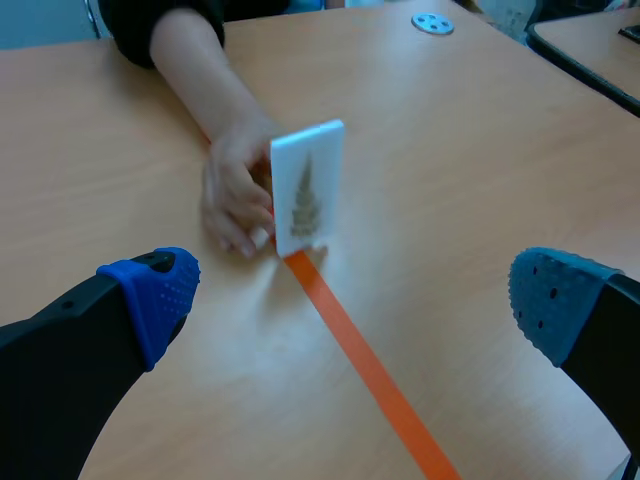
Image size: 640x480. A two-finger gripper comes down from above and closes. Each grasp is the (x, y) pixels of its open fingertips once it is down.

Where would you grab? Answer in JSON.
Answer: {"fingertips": [[257, 180], [349, 158]]}

